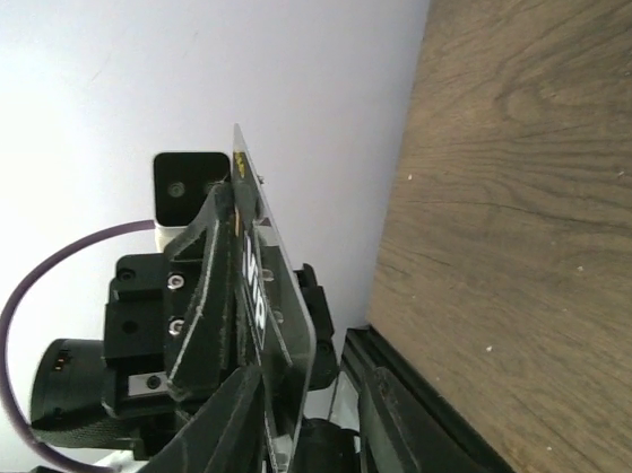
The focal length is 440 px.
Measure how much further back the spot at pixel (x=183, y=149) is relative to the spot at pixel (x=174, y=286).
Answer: 429mm
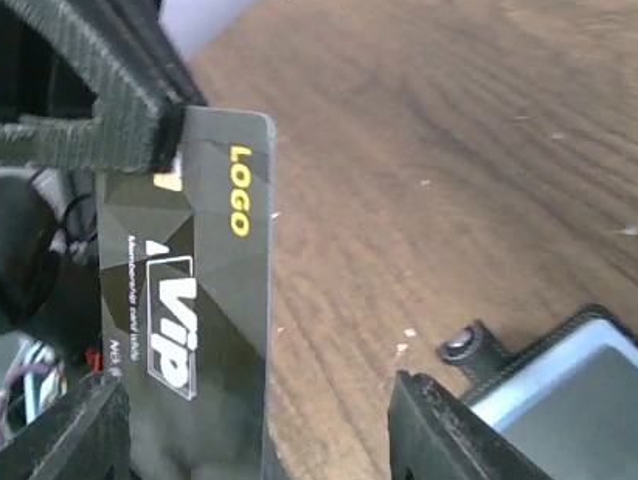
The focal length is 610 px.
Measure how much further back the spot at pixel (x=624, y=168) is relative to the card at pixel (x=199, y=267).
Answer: 188mm
